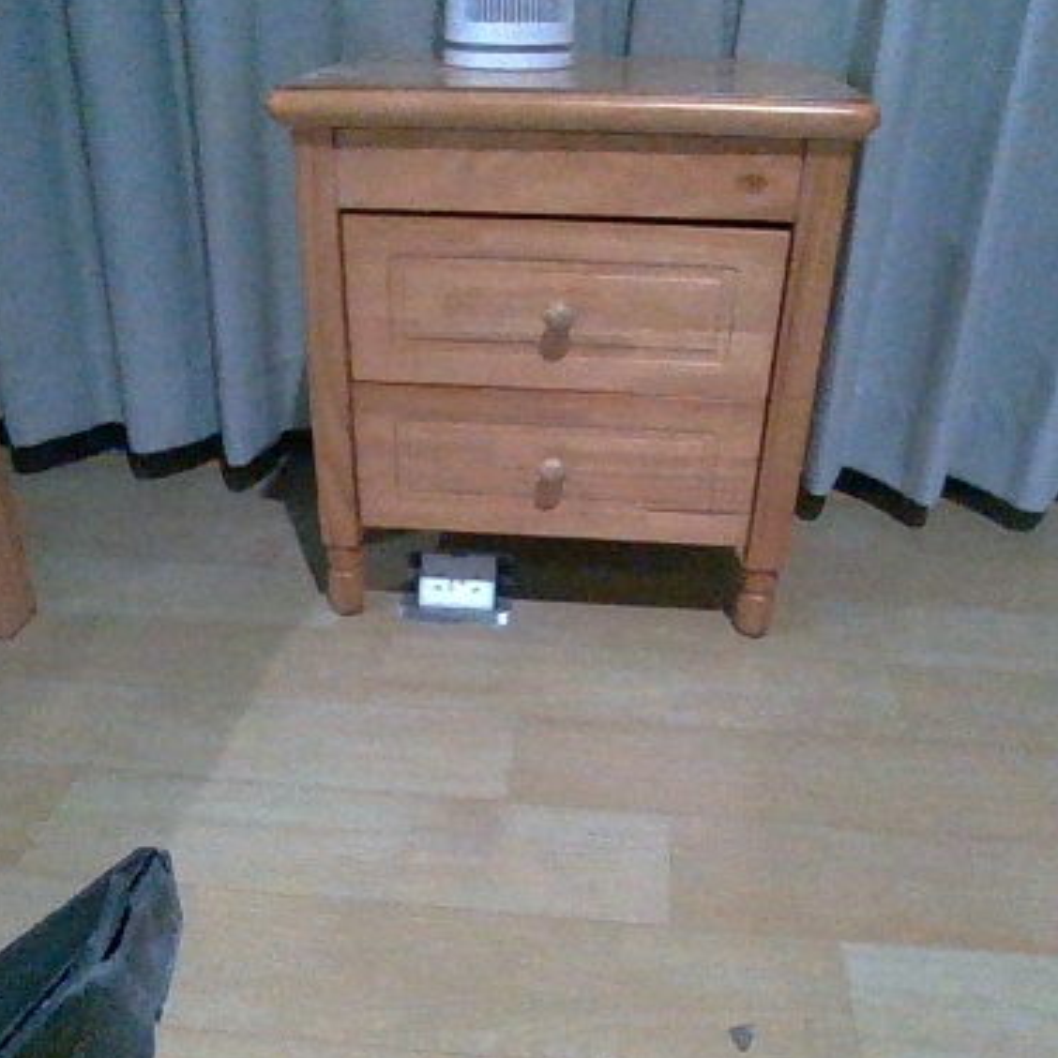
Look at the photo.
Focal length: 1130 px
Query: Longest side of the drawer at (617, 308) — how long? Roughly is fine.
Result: 36 centimeters.
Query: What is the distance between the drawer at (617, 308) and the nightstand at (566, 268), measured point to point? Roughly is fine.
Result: 5 centimeters.
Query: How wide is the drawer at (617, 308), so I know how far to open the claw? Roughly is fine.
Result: 13 centimeters.
